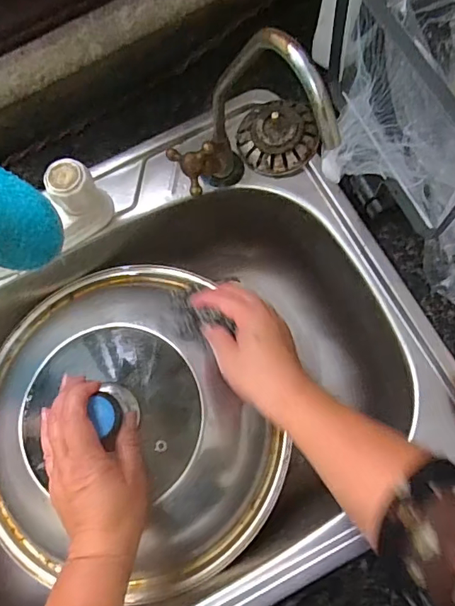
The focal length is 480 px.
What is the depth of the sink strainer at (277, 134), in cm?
45.9
